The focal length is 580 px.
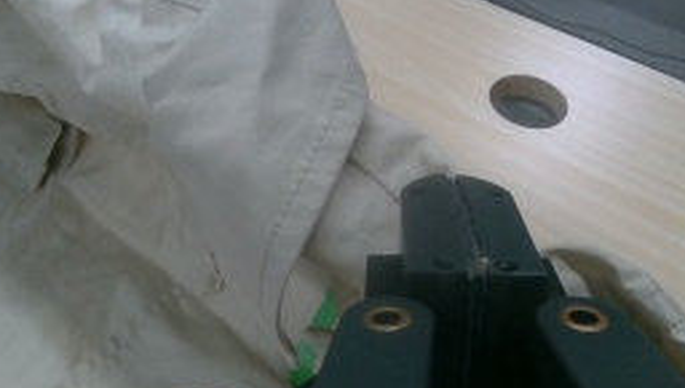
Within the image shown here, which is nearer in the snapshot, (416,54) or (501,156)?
(501,156)

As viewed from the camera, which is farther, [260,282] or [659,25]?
[659,25]

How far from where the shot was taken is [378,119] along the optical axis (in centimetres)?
16.1

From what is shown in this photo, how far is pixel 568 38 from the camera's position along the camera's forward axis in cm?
40.2

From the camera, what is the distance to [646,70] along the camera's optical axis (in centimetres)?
38.1

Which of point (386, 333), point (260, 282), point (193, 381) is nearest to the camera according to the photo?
point (386, 333)

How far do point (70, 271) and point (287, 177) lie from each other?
0.169 meters

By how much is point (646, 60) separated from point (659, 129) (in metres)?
1.345

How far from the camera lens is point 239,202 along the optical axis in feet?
0.483

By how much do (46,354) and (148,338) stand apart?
39mm

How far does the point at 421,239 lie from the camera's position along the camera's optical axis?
8.6 cm

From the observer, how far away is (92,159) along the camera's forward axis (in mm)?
297

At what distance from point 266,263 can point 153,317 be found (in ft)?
0.435

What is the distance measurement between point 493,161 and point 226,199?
0.211 metres

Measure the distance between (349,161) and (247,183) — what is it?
0.092 feet

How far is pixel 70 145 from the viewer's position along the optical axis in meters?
0.298

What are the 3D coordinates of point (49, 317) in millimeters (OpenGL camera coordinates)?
(-122, -52, -256)

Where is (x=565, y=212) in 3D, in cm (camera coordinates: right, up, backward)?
(12.0, -1.0, -30.2)

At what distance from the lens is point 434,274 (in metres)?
0.077

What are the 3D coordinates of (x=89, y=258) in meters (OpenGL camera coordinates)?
(-0.113, -0.029, -0.274)

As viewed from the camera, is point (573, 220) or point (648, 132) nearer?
point (573, 220)

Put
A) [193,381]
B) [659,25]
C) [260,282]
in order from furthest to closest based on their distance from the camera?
[659,25] → [193,381] → [260,282]

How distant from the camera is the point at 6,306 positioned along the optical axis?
0.856 ft
